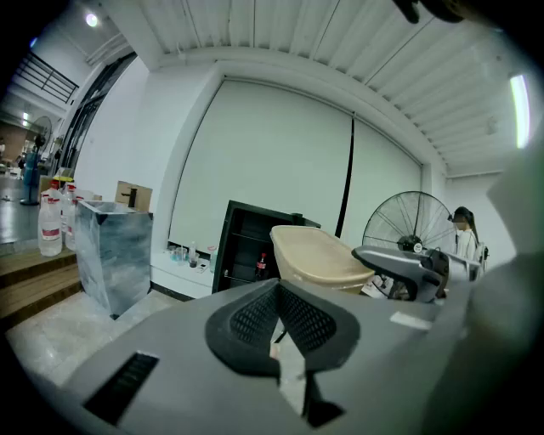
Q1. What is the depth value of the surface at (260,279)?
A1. 835 millimeters

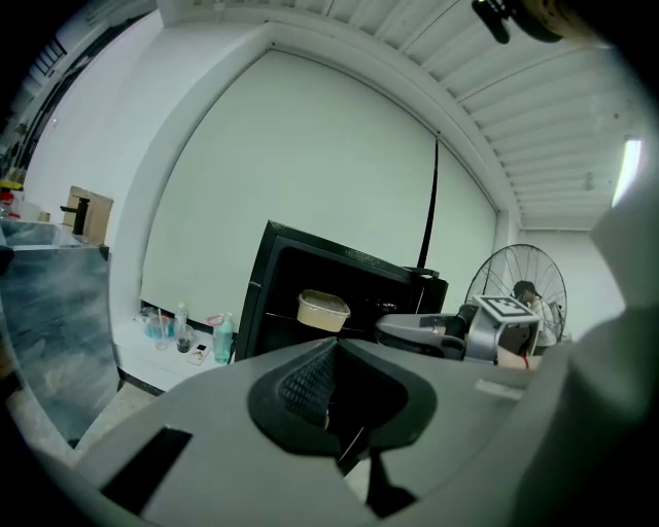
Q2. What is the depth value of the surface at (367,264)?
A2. 302 millimeters

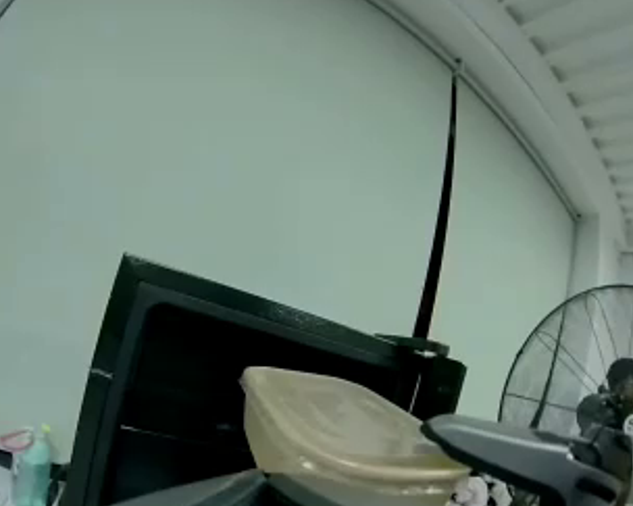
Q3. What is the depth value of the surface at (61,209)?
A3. 623 millimeters

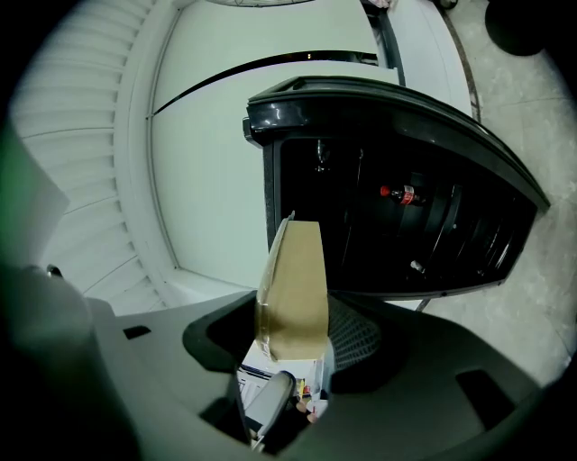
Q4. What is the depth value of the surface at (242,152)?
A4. 748 millimeters

